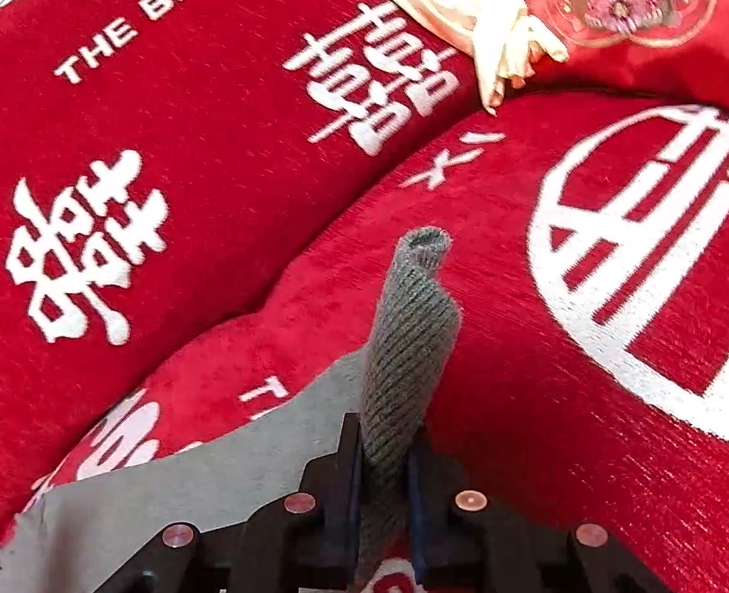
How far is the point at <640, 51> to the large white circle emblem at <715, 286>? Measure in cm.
24.0 cm
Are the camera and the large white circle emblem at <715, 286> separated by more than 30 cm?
No
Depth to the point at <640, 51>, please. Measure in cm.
22.8 cm
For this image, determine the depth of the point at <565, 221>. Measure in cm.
20.9 cm
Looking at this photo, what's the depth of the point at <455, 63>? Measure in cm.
37.0 cm
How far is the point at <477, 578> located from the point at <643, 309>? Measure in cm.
14.2 cm
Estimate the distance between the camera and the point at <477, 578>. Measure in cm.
5.8 cm
